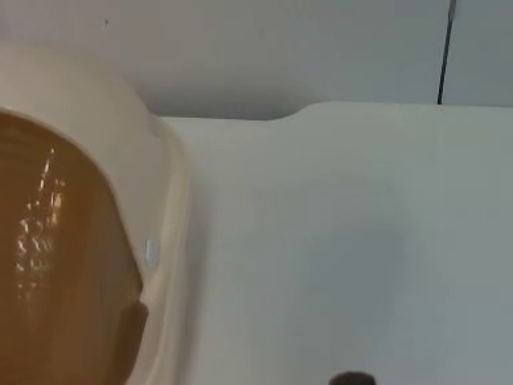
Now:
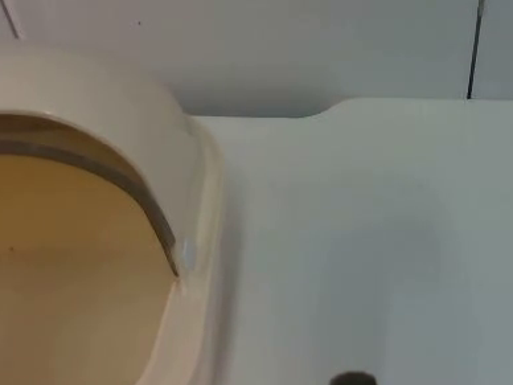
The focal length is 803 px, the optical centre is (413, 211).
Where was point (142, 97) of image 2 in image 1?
[106, 95]
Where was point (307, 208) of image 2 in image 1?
[275, 211]
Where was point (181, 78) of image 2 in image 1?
[149, 78]
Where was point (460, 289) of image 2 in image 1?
[428, 293]
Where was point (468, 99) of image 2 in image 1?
[439, 104]
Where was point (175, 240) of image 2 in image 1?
[138, 240]
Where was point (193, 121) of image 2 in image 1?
[160, 121]
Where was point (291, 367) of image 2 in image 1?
[256, 371]
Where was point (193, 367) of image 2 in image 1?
[155, 369]
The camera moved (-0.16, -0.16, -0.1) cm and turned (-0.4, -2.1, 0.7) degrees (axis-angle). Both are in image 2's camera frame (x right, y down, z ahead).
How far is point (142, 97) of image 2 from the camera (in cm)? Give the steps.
In image 1: (106, 95)
Lens distortion: small
With the camera's turn undone = (106, 95) rotated by (0.4, 2.1, -0.7) degrees = (138, 94)
Parallax in x = 138 − 142 = -4 px, too small to triangulate
Depth by eye ≈ 42.8 cm
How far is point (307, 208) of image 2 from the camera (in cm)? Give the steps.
In image 1: (275, 211)
Lens distortion: small
With the camera's turn undone = (275, 211) rotated by (0.4, 2.1, -0.7) degrees = (305, 207)
Parallax in x = 305 − 307 = -2 px, too small to triangulate
Depth by eye ≈ 65.7 cm
